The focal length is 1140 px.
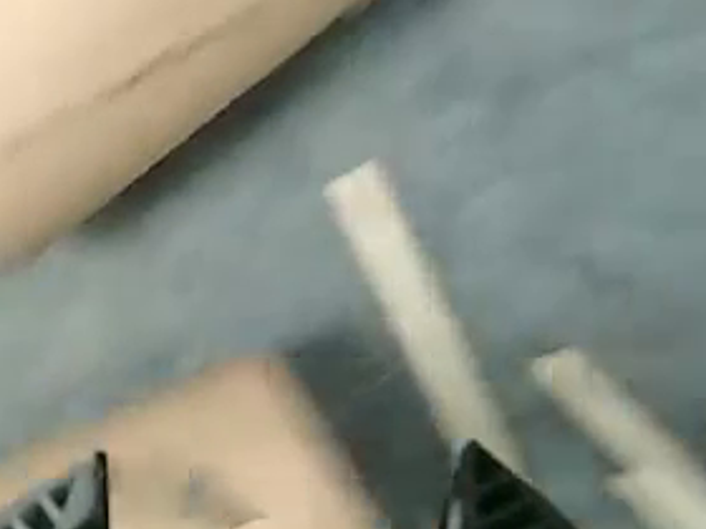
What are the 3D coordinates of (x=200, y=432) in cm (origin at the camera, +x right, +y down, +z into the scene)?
(-2.5, 2.8, 18.6)

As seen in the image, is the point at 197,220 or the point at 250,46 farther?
the point at 197,220

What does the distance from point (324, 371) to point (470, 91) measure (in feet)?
0.21

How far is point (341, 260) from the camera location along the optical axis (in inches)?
9.31

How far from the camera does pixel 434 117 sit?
0.24 meters

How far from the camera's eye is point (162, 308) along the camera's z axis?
0.775 feet

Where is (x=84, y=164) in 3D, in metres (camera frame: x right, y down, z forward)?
(-0.045, -0.017, 0.189)

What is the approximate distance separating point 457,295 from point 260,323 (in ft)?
0.13

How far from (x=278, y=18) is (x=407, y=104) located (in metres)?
0.06

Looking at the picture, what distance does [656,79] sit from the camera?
0.786ft

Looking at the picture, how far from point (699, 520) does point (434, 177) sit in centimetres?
8.6

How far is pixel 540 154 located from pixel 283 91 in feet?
0.18

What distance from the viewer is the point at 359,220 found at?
0.24 meters

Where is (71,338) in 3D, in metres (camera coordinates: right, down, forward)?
(-0.059, 0.016, 0.236)

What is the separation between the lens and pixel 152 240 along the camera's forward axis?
237mm

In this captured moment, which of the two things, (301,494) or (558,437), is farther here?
(558,437)

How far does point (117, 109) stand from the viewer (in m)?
0.18

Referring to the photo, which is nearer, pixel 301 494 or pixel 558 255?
pixel 301 494

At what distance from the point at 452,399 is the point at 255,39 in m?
0.09

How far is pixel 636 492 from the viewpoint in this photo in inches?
9.19

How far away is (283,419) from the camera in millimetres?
187
